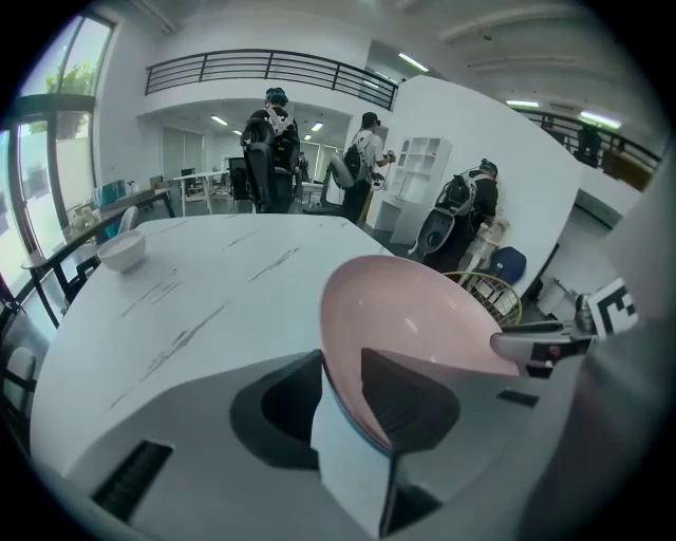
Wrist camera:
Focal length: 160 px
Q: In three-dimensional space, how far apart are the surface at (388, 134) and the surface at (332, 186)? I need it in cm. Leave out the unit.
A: 199.1
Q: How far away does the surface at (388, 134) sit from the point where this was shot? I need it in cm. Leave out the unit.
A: 300.8
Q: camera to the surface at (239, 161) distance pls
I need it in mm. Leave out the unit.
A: 1827
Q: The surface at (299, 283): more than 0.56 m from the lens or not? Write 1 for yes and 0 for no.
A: 0
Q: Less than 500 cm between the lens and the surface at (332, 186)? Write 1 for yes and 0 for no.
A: 1
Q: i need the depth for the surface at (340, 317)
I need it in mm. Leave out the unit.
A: 153
